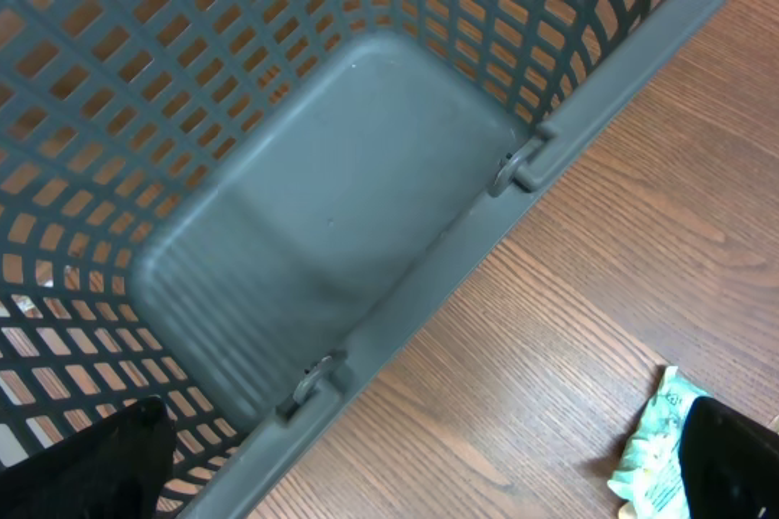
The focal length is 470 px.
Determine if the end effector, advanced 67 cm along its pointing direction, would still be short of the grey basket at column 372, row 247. nope
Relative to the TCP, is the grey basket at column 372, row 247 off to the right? nope
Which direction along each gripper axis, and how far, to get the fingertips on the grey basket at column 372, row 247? left: 2.9 cm, down: 10.4 cm and forward: 31.6 cm
